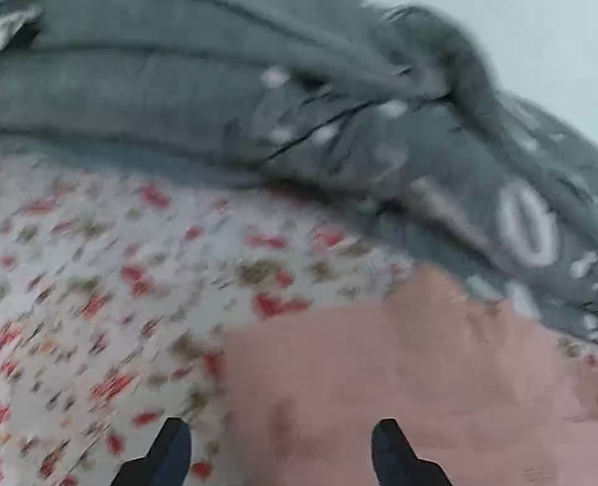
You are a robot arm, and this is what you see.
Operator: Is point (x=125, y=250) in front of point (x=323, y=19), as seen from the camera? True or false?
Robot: True
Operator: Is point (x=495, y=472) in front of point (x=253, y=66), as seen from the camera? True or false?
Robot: True
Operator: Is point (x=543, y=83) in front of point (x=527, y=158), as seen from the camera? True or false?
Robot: False
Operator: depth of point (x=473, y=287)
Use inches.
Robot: About 13.5 inches
